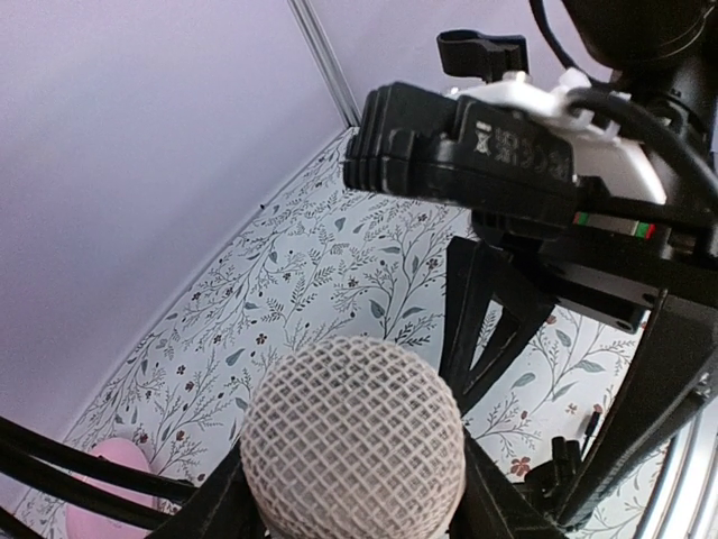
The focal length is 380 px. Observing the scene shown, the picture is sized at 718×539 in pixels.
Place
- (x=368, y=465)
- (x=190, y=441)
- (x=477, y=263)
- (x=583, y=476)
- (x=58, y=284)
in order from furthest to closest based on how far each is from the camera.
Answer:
(x=58, y=284)
(x=190, y=441)
(x=477, y=263)
(x=583, y=476)
(x=368, y=465)

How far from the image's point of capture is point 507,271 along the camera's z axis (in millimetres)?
156

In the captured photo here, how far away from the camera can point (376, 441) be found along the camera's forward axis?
0.064 m

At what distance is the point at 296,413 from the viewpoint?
0.067 metres

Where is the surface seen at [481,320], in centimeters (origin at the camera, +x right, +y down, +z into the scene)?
(5.3, 2.3, 15.3)

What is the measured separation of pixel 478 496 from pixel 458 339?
0.295 ft

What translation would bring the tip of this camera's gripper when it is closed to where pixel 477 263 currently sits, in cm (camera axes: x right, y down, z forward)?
(4.9, -5.2, 5.6)

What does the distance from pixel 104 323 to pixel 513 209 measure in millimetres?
678

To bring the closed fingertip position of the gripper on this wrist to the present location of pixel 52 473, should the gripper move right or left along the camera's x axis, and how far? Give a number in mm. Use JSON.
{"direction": "left", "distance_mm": 184}

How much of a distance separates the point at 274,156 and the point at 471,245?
2.174 feet

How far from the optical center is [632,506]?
0.690 ft

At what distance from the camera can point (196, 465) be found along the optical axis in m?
0.389

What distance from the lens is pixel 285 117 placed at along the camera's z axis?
739mm

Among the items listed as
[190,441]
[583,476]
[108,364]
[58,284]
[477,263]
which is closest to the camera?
[583,476]

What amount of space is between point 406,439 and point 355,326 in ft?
1.275

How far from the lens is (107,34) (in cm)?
43.9

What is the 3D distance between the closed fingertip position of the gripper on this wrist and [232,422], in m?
0.380

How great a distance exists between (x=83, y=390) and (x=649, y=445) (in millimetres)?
750

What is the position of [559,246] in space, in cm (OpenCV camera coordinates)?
(6.9, -0.6, 11.7)

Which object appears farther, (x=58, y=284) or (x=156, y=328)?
(x=156, y=328)

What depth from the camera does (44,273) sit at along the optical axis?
462 mm

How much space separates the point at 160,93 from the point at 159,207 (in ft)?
0.639

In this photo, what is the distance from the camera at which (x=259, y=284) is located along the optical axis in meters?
0.570

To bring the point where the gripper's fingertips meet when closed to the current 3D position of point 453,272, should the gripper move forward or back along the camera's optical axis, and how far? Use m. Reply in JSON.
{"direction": "forward", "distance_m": 0.064}

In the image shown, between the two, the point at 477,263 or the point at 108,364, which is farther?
the point at 108,364

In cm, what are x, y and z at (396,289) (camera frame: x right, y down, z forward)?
(5.0, 3.0, 46.5)

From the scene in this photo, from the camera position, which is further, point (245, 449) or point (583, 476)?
point (583, 476)
